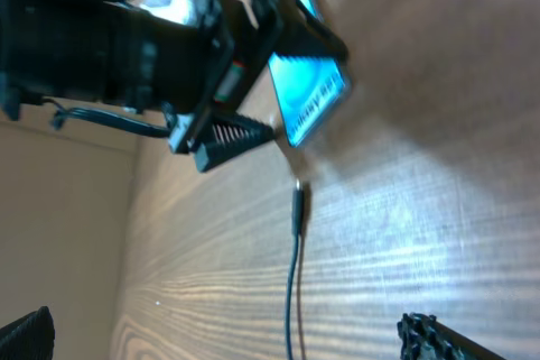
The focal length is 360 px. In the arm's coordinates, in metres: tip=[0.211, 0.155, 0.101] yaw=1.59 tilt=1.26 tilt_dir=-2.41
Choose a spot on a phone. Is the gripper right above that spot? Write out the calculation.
Phone: at (312, 80)
Spot straight below the gripper: (489, 334)
Gap right in the image ≈ -0.084 m
Gap up in the image ≈ 0.183 m
Image right, in the arm's axes = (cos(yaw), sin(yaw)) = (cos(1.59), sin(1.59)) = (-0.019, 1.000)
Image up, in the arm's axes = (-sin(yaw), cos(yaw)) = (-1.000, -0.019)
Move = gap right × image right + gap up × image up = -0.084 × (-0.019, 1.000) + 0.183 × (-1.000, -0.019) = (-0.181, -0.087) m
Goal = tip + move = (0.211, 0.155) + (-0.181, -0.087) = (0.030, 0.068) m
Length of the move = √((-0.181)² + (-0.087)²) = 0.201 m
Lined up (within 0.02 m)? 0.201 ≥ 0.02, so no
